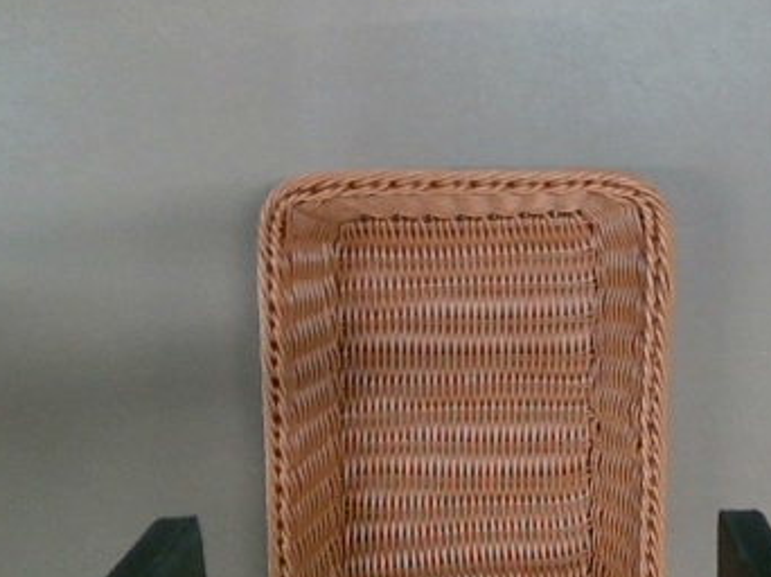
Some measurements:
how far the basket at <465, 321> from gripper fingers 40.6 cm.
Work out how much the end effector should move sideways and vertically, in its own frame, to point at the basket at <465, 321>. Left: 2.1 cm; down: 5.9 cm.
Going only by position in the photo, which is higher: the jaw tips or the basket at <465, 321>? The basket at <465, 321>.
